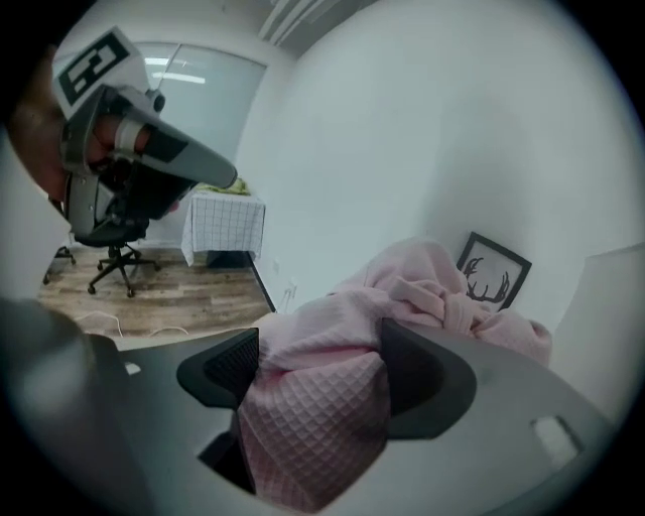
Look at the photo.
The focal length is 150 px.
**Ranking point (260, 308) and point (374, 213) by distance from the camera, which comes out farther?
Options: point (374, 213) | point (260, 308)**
point (260, 308)

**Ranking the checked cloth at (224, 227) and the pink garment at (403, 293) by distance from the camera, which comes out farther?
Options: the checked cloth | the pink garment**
the checked cloth

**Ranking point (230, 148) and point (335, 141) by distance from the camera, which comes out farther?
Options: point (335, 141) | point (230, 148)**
point (230, 148)

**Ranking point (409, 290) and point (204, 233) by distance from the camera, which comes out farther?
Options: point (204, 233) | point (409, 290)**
point (204, 233)

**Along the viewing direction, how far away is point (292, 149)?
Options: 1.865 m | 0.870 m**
0.870 m

